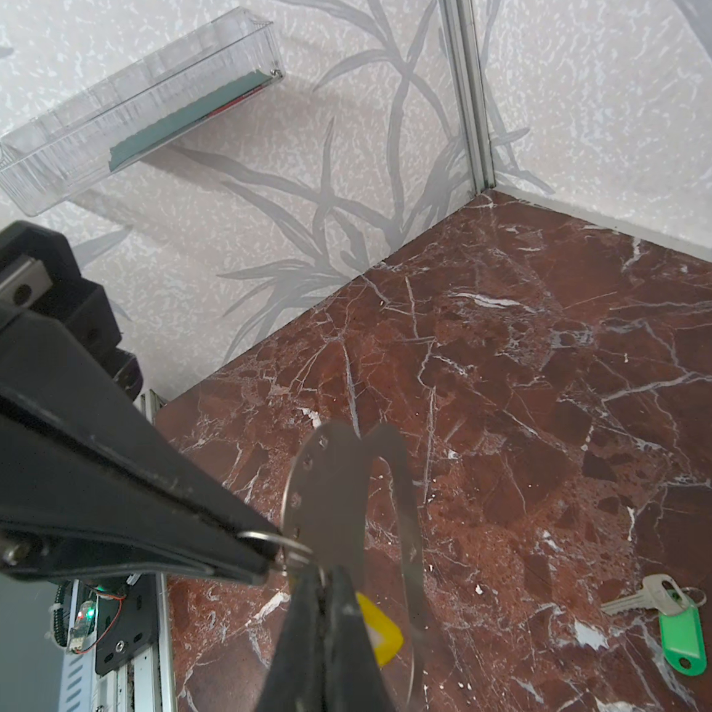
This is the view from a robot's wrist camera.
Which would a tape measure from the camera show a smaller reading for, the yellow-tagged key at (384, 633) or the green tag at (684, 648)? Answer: The yellow-tagged key
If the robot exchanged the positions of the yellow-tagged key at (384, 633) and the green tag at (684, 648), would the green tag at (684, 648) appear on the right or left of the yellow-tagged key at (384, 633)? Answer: Left
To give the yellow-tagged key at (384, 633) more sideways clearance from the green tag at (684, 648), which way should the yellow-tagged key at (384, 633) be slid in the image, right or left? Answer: Left
